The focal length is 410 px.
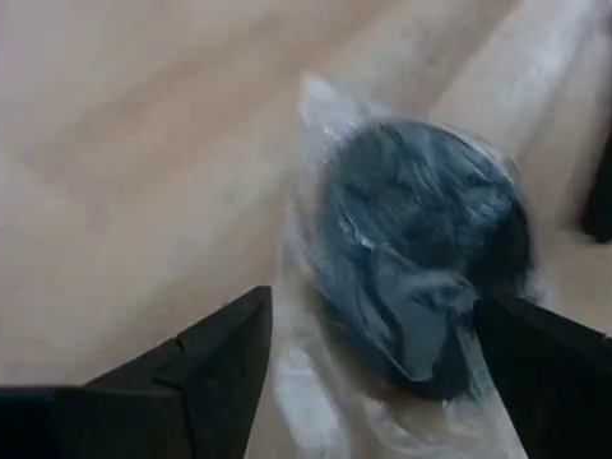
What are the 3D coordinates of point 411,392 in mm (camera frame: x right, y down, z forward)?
(30, 47, 117)

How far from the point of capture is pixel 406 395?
0.384 feet

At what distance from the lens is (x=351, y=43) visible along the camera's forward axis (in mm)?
183

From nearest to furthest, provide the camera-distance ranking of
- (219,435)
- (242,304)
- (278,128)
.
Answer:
(219,435) < (242,304) < (278,128)

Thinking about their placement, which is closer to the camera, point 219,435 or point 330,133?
point 219,435

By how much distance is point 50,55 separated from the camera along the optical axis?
0.457ft

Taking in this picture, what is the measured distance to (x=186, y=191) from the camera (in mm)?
130

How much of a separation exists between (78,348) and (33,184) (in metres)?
0.05

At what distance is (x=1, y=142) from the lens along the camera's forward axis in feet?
0.40

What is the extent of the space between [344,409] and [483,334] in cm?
4.2

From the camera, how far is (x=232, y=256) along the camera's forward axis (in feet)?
0.41

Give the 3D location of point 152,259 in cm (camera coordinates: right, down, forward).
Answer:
(-4.2, 0.8, 11.7)

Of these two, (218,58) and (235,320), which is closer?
(235,320)

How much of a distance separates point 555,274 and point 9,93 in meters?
0.20

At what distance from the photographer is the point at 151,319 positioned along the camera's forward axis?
0.11 meters

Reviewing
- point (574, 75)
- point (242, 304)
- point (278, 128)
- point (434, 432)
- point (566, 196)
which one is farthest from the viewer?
point (574, 75)

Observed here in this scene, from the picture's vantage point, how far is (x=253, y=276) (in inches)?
4.82

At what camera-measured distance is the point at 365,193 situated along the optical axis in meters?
0.13

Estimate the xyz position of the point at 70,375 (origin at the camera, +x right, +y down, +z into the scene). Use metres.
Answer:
(-0.055, 0.034, 0.100)

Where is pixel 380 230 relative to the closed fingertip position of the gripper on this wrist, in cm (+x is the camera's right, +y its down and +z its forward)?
(0.6, -1.9, 2.2)

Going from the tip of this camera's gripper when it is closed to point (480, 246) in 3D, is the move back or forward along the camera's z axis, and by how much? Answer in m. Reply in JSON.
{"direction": "forward", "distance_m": 0.021}

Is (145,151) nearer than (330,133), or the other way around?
(145,151)

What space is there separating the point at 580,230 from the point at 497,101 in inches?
3.56

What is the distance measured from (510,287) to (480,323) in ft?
0.12

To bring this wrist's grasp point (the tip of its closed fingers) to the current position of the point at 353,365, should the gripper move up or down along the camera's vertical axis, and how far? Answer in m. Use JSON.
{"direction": "down", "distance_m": 0.020}

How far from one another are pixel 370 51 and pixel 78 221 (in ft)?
0.45

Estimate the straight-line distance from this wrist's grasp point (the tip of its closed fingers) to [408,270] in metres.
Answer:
0.02
